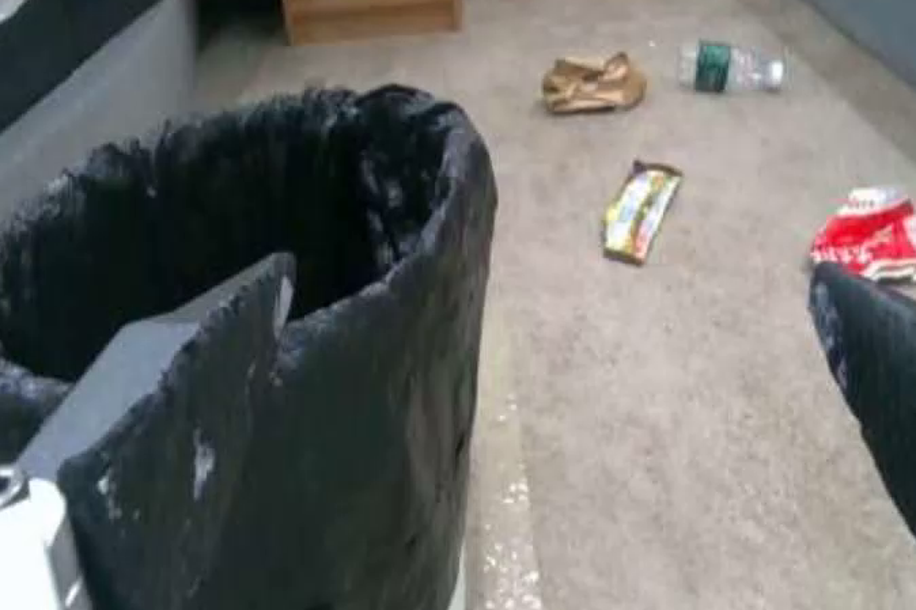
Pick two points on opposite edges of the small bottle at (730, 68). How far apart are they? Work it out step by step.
Physical size: about 17.7 cm
Edge pixels: (678, 63), (784, 75)
Size in pixels = sqrt((784 - 678)^2 + (75 - 63)^2) = 107 px
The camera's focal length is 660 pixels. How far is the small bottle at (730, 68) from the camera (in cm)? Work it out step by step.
Depth = focal length * physical size / size in pixels = 660 * 17.7 / 107 = 109.2 cm
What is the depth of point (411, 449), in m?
0.307
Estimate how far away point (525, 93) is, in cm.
121.3
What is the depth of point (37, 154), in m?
0.691
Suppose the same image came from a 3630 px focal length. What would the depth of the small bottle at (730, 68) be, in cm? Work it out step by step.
Depth = focal length * physical size / size in pixels = 3630 * 17.7 / 107 = 600.5 cm
